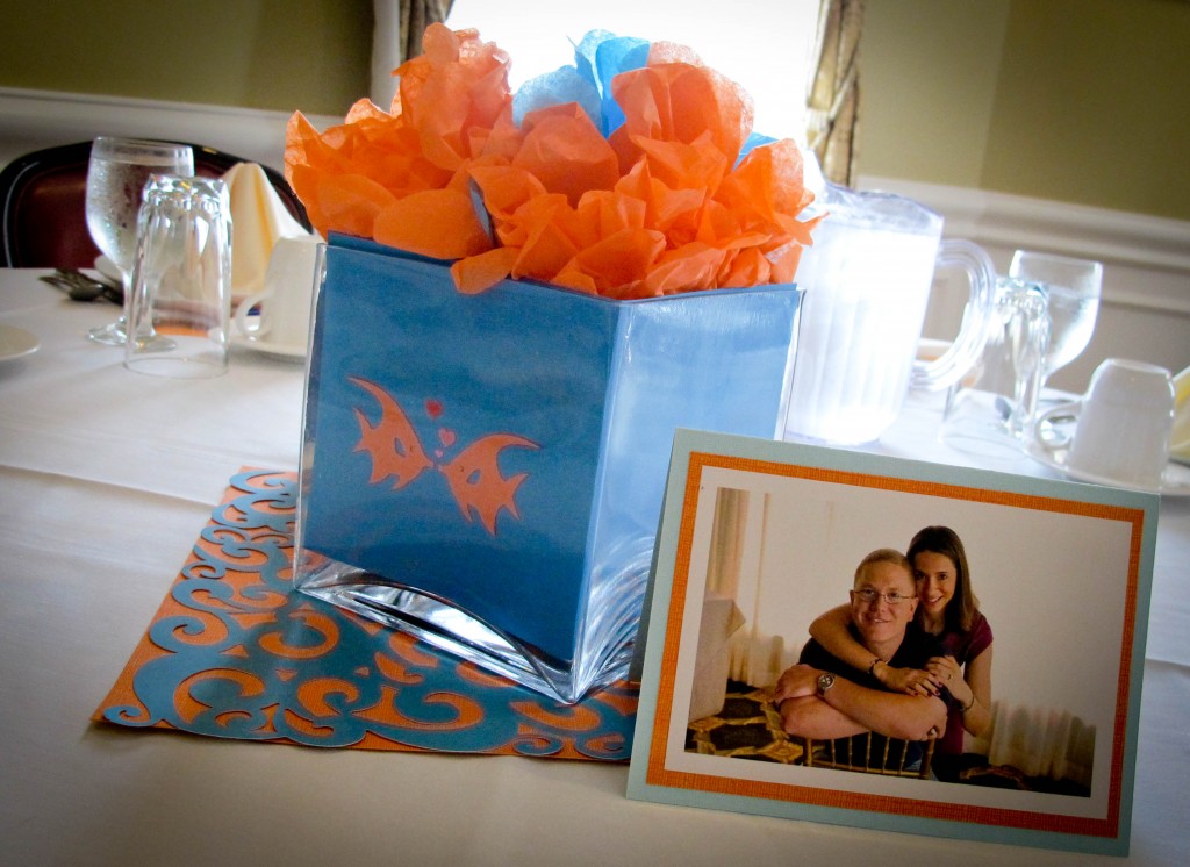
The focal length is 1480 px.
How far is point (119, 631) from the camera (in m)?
0.571
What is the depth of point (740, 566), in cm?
52.2
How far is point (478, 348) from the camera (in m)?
0.553
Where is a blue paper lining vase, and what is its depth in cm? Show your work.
Pixel: (513, 453)
Edge pixels: (299, 531), (791, 346)
Size in pixels = sqrt((791 - 299)^2 + (531 - 346)^2) = 526 px
Physical size ≈ 20.2 cm
Distance from the camera = focal length * physical size / size in pixels = 1480 * 20.2 / 526 = 56.8 cm
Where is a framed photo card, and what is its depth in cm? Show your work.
Pixel: (893, 613)
Edge pixels: (646, 606), (1139, 680)
Size in pixels = sqrt((1139 - 646)^2 + (680 - 606)^2) = 499 px
Physical size ≈ 17.5 cm
Distance from the camera = focal length * physical size / size in pixels = 1480 * 17.5 / 499 = 51.9 cm
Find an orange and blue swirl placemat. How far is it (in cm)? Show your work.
Pixel: (327, 661)
Edge pixels: (159, 614), (626, 752)
Size in pixels = sqrt((626 - 159)^2 + (752 - 614)^2) = 487 px
Physical size ≈ 18.2 cm
Distance from the camera = focal length * physical size / size in pixels = 1480 * 18.2 / 487 = 55.3 cm
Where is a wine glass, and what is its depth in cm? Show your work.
Pixel: (122, 205)
Edge pixels: (99, 341), (137, 141)
Size in pixels = sqrt((137 - 99)^2 + (341 - 141)^2) = 204 px
Physical size ≈ 14.3 cm
Distance from the camera = focal length * physical size / size in pixels = 1480 * 14.3 / 204 = 103.7 cm
